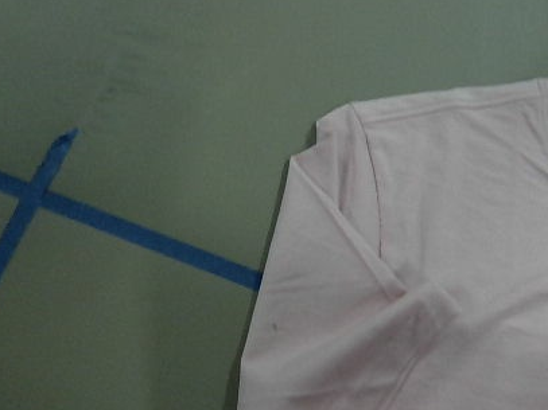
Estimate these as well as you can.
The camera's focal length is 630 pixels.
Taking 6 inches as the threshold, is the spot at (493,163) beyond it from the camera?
Yes

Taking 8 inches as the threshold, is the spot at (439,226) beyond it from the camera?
Yes

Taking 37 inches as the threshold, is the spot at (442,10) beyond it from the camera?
No

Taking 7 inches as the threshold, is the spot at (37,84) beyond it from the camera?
Yes

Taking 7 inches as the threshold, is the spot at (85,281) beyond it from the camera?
Yes

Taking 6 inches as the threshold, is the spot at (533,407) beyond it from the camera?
Yes

